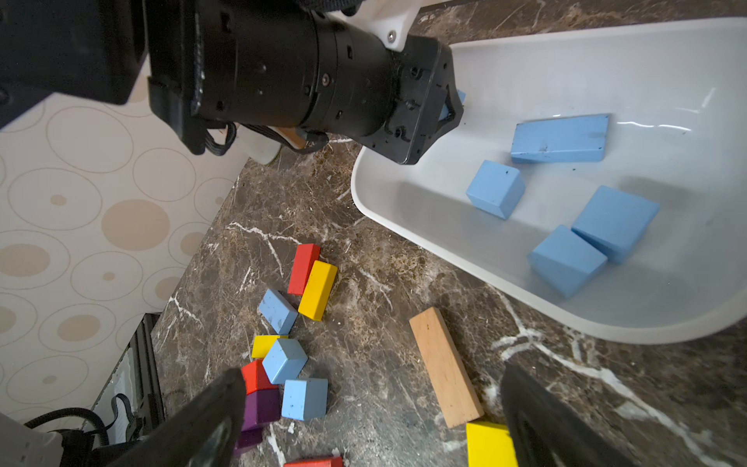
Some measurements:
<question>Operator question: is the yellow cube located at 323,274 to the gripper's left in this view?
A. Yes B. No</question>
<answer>A. Yes</answer>
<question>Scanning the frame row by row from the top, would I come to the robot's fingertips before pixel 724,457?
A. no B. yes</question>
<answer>B. yes</answer>
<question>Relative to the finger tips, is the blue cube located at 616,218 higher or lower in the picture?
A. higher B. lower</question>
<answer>A. higher</answer>
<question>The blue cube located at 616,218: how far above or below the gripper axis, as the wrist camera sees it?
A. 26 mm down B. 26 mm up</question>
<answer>B. 26 mm up</answer>
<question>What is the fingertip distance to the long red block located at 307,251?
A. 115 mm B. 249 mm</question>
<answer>B. 249 mm</answer>
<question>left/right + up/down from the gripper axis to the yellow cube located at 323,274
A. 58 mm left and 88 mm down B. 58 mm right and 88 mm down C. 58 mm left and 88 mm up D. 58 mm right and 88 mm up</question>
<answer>A. 58 mm left and 88 mm down</answer>
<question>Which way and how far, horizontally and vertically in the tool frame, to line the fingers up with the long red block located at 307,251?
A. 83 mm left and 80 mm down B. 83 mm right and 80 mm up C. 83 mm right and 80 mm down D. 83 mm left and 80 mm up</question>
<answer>A. 83 mm left and 80 mm down</answer>
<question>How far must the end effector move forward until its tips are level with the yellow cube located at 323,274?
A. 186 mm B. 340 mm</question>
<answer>A. 186 mm</answer>
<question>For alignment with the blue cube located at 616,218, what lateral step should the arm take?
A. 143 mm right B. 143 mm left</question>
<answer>A. 143 mm right</answer>
